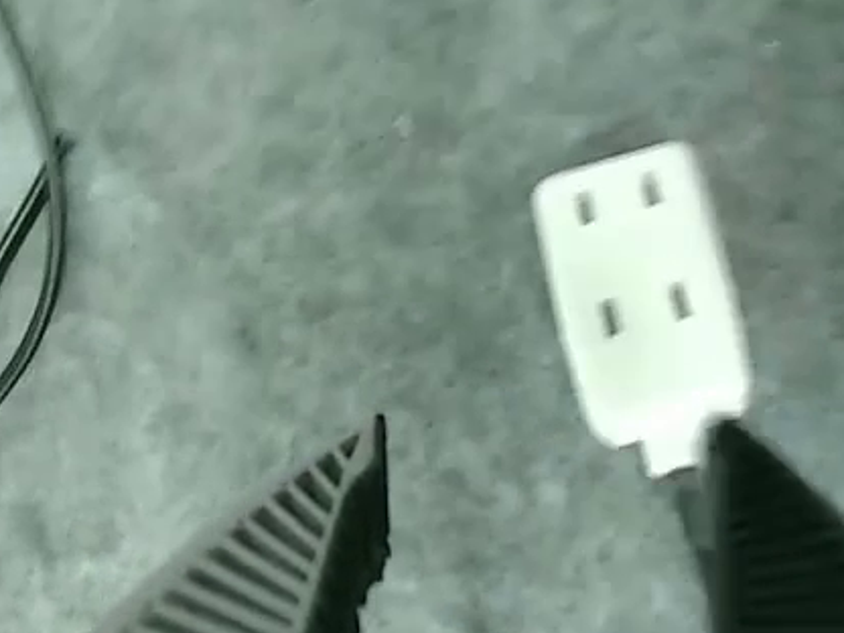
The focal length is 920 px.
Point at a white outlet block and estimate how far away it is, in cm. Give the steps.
Location: (644, 299)
Edges: (608, 160), (687, 465)
Size in pixels = √((687 - 608)² + (465 - 160)²) = 315 px
True size ≈ 5.5 cm
Distance from the camera = focal length · true size / size in pixels = 920 · 5.5 / 315 = 16.1 cm
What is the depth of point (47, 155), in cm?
16.9
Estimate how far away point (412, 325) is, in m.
0.167
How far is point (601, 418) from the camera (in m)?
0.162
